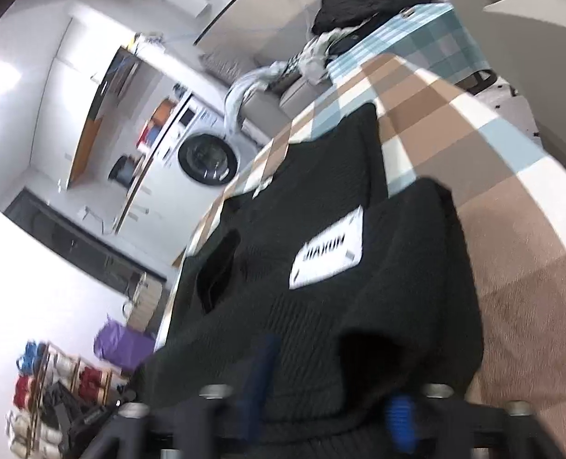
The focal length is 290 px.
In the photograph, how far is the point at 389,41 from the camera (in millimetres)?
843

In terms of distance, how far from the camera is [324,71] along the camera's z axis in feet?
4.687

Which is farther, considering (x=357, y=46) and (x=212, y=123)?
(x=212, y=123)

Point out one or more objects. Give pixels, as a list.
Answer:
- sweater (292, 227)
- shoe rack (37, 394)
- white label (327, 250)

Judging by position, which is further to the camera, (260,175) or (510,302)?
(260,175)

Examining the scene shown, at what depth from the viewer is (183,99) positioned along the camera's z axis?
1.946 meters

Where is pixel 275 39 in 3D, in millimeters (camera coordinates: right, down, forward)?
(-128, -1659, 2065)

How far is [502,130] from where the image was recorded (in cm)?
15.5

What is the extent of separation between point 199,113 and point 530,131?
6.819ft

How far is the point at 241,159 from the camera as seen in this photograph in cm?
222.9

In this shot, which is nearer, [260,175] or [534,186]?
[534,186]

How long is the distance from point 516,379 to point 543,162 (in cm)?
13.2

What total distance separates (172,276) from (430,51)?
11.183ft

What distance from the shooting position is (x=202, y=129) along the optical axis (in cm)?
209.9

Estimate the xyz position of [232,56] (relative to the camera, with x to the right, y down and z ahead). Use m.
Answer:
(-0.447, -1.394, 1.944)

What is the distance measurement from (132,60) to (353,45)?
2116mm

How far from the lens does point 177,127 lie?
2104 millimetres

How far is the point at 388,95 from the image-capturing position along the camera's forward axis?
33.1cm
